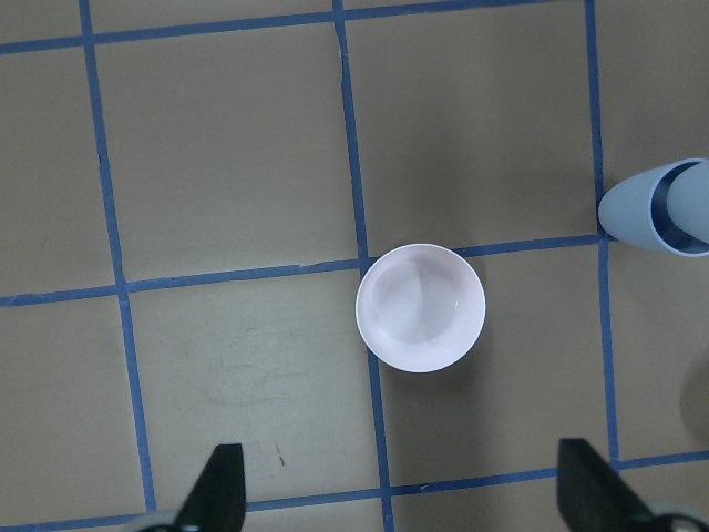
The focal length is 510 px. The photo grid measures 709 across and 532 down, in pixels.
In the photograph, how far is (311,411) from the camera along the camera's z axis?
529mm

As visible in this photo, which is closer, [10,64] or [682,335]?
[10,64]

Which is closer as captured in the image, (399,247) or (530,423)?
(399,247)

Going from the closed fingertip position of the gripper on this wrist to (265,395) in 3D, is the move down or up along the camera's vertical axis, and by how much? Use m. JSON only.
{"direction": "down", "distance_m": 0.073}

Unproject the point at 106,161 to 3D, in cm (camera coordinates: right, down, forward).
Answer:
(-24.6, -10.5, 50.4)

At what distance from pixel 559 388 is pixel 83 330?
0.49 m

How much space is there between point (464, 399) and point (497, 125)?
28.0 cm

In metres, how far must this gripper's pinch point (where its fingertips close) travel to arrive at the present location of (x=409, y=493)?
0.42

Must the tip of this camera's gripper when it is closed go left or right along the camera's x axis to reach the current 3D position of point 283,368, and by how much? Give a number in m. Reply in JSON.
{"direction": "left", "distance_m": 0.088}

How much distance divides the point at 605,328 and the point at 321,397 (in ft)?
0.99

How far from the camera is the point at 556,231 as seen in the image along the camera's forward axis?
1.708 ft

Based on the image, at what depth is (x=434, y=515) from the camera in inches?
21.28

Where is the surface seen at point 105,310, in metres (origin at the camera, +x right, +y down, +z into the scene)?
(-0.252, 0.043, 0.515)

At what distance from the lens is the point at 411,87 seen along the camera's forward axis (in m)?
0.51

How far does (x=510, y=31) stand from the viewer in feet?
1.65

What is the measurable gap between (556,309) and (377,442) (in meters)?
0.23

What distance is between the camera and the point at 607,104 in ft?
1.68

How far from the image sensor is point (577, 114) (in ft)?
1.68

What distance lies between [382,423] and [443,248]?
19.4 centimetres

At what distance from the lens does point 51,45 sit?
1.619 feet

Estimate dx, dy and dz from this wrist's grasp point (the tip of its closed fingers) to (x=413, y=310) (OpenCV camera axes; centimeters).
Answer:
(4.4, -1.4, 35.9)

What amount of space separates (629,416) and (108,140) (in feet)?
1.97

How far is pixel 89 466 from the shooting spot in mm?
527

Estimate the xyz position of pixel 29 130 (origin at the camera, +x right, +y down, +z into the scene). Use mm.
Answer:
(-320, -134, 499)
